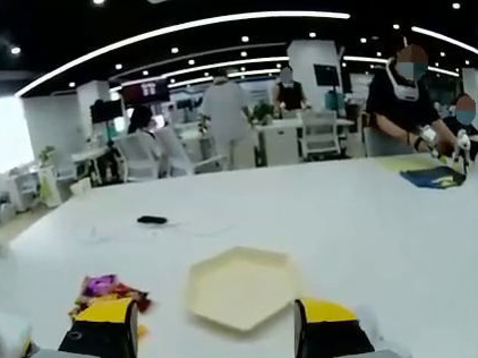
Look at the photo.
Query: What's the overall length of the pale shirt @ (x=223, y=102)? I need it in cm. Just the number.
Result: 60.0
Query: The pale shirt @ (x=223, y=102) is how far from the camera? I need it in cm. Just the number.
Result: 230.3
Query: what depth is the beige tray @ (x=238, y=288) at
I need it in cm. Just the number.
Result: 42.5
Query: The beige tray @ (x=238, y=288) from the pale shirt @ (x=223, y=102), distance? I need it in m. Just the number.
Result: 2.161
